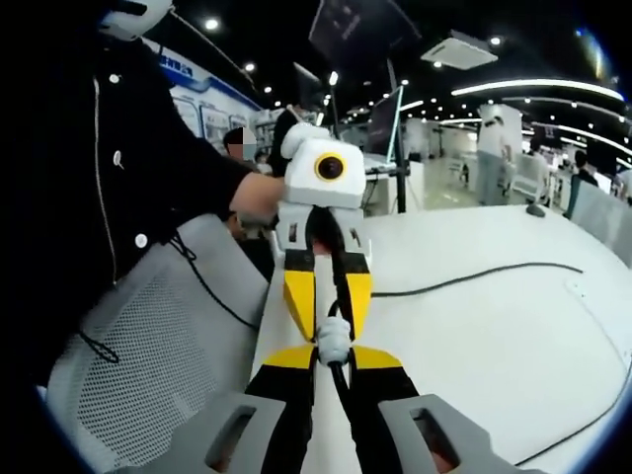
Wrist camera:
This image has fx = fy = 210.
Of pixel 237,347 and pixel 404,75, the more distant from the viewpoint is pixel 404,75.
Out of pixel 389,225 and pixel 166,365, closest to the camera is pixel 166,365.
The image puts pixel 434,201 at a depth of 301 cm.
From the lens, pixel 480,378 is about 15 cm away.
